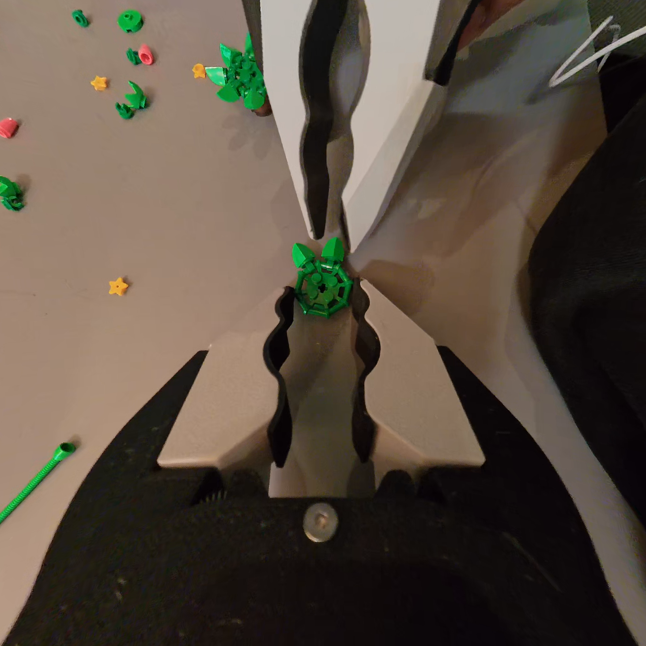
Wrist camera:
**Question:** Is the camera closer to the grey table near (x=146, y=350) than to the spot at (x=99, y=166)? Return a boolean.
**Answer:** True

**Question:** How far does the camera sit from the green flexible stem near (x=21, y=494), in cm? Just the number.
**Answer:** 13.9

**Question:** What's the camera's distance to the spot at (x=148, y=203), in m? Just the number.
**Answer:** 0.172

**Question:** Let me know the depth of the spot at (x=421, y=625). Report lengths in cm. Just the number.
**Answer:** 4.0

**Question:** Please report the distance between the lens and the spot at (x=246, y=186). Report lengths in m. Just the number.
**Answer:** 0.170

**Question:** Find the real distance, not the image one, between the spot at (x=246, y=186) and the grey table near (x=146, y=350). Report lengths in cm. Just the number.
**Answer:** 10.6

